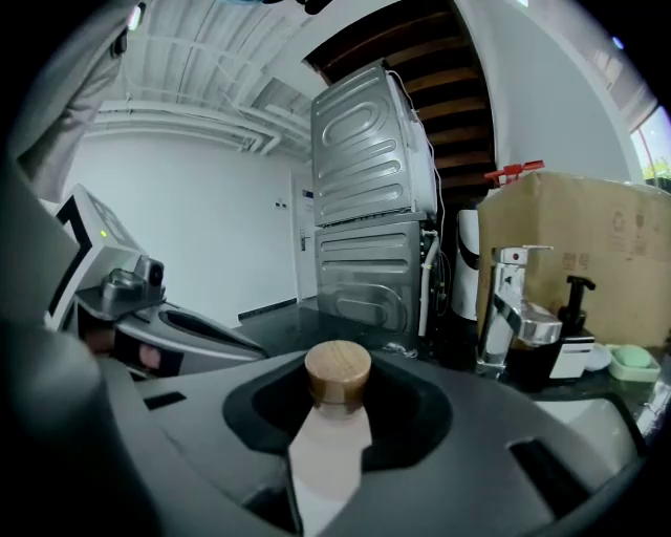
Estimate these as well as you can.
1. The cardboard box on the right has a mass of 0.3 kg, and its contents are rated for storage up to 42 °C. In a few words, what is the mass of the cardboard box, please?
It is 0.3 kg
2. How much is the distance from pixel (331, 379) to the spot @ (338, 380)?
My estimate is 0.3 centimeters.
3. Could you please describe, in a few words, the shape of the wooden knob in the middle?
Short, rounded cylinder
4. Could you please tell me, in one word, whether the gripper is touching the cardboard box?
No
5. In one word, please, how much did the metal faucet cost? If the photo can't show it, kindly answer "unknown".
Unknown
